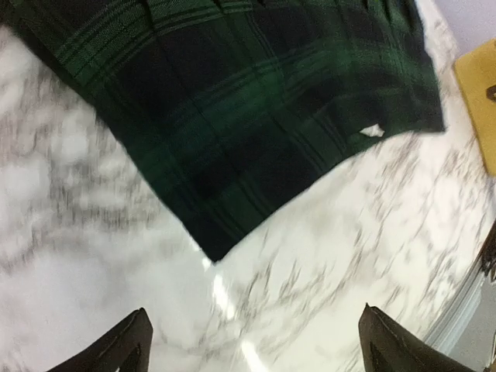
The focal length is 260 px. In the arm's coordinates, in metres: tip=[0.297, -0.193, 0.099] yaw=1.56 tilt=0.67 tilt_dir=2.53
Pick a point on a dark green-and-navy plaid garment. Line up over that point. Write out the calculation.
Dark green-and-navy plaid garment: at (235, 101)
Where the gripper would land: (203, 280)
Error right in the picture ≈ 0.015 m
Error up in the picture ≈ 0.121 m
Picture right, in the arm's axes = (cos(yaw), sin(yaw)) = (cos(1.56), sin(1.56)) = (0.011, 1.000)
Picture up, in the arm's axes = (-sin(yaw), cos(yaw)) = (-1.000, 0.011)
Move = error right × picture right + error up × picture up = 0.015 × (0.011, 1.000) + 0.121 × (-1.000, 0.011) = (-0.121, 0.016) m
Goal = tip + move = (0.297, -0.193) + (-0.121, 0.016) = (0.176, -0.177) m
Distance to move = √((-0.121)² + 0.016²) = 0.122 m
Lined up before moving (within 0.02 m)? 0.122 ≥ 0.02, so no
